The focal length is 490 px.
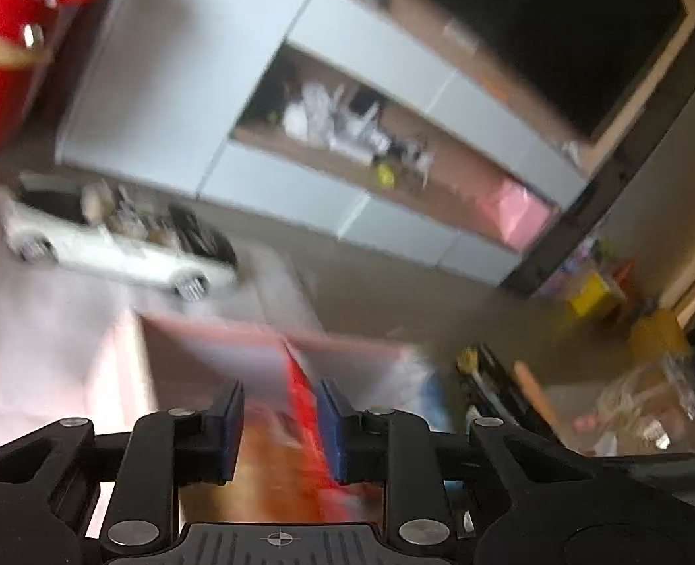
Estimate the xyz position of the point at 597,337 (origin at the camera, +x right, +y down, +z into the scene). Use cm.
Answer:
(182.5, 39.8, 324.5)

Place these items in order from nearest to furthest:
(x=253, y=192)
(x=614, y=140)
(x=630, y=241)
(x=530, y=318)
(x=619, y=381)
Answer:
(x=619, y=381), (x=253, y=192), (x=614, y=140), (x=530, y=318), (x=630, y=241)

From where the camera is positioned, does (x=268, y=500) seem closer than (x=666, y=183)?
Yes

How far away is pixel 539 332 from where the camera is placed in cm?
260.6

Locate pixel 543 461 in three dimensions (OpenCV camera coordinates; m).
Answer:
(0.038, 0.034, 0.085)

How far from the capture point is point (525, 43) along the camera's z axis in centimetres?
166.2

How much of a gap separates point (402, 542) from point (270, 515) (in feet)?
0.447

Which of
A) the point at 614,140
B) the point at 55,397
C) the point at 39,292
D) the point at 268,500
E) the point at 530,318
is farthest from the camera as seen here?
the point at 530,318

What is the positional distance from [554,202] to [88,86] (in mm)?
2134

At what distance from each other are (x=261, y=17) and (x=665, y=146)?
8.384ft

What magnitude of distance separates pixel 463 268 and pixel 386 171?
722 millimetres

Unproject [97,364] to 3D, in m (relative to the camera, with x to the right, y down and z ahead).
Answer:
(-0.127, 0.043, 0.230)

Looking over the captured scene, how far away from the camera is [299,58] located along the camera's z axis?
1516 mm

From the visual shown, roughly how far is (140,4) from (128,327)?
3.752 feet

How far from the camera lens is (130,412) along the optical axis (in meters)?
0.182

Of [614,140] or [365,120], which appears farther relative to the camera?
[614,140]

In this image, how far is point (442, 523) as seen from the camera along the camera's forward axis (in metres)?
0.066

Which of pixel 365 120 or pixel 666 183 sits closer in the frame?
pixel 365 120

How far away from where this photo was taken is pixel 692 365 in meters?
0.743

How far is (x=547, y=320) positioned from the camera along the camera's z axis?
2841 millimetres

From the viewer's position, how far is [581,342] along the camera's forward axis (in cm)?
298.9

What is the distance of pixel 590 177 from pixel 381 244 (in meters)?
1.244

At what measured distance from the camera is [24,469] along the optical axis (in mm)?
71
